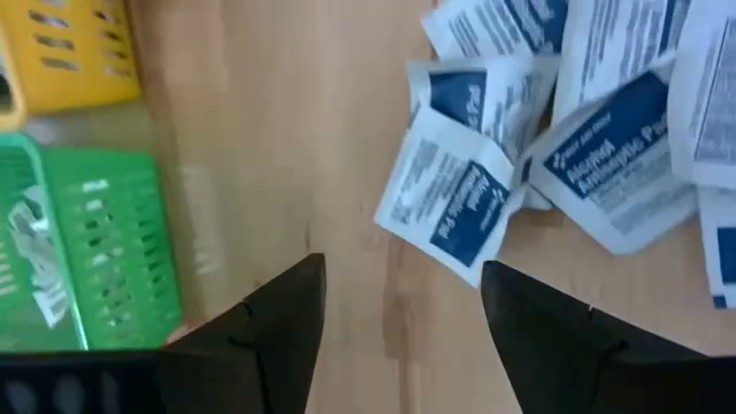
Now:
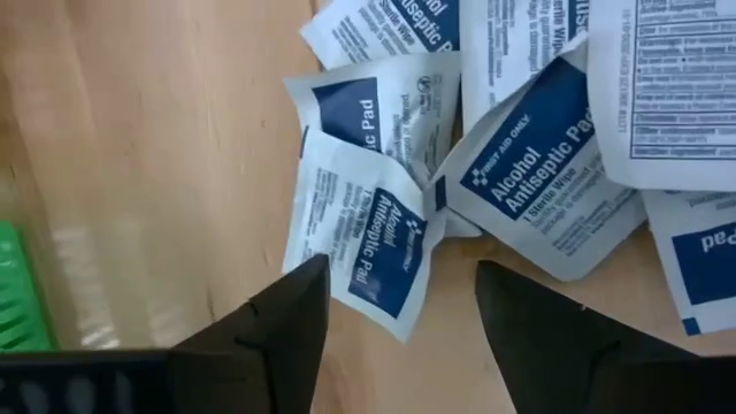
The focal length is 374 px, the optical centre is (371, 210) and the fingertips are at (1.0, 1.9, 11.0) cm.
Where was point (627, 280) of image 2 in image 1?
[670, 259]
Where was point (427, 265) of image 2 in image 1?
[502, 228]
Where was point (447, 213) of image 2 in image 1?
[527, 187]
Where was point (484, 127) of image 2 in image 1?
[572, 120]
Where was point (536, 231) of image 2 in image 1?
[599, 211]
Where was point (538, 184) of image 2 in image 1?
[608, 172]
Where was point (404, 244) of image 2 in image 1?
[484, 209]
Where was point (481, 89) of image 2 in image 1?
[573, 88]
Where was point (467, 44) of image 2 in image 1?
[567, 49]
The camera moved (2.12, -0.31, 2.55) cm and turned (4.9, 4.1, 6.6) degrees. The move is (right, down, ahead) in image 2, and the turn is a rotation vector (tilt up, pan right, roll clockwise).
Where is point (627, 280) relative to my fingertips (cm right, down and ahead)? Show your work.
Match in image 1: (670, 259)
Lens distortion: small
Without the rotation = (670, 259) rotated by (-4.9, -4.1, -6.6) degrees = (637, 256)
Shift in y = 256 - 280 = -24 px
Pixels from centre = 256 - 210 = 46 px
Depth = (focal length * move down - pixels from centre * move ahead) / shift = (374 * (-0.31) - 46 * 2.55) / (-24) = (-115.94 - 117.3) / (-24) = -233.24 / (-24) = 9.7 cm
Right of the camera = (x - centre x) * depth / focal length = (627 - 371) * 9.7 / 374 = 6.6 cm
Down from the camera = (y - centre y) * depth / focal length = (280 - 210) * 9.7 / 374 = 1.8 cm
Offset = (right, down, depth) - fingertips = (6.6, 1.8, 9.7) - (1.0, 1.9, 11.0) = (5.6, -0.1, -1.3) cm
Would closing now pinch that exact spot? no
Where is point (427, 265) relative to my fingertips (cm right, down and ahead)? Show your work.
Match in image 1: (502, 228)
Lens distortion: small
Without the rotation = (502, 228) rotated by (-4.9, -4.1, -6.6) degrees = (476, 246)
Shift in x = 476 - 427 = 49 px
Pixels from centre = 476 - 371 = 105 px
Depth = (focal length * move right - pixels from centre * move ahead) / shift = (374 * 2.12 - 105 * 2.55) / 49 = (792.88 - 267.75) / 49 = 525.13 / 49 = 10.7 cm
Right of the camera = (x - centre x) * depth / focal length = (427 - 371) * 10.7 / 374 = 1.6 cm
Down from the camera = (y - centre y) * depth / focal length = (265 - 210) * 10.7 / 374 = 1.6 cm
Offset = (right, down, depth) - fingertips = (1.6, 1.6, 10.7) - (1.0, 1.9, 11.0) = (0.6, -0.3, -0.3) cm
Would closing now pinch that exact spot? yes
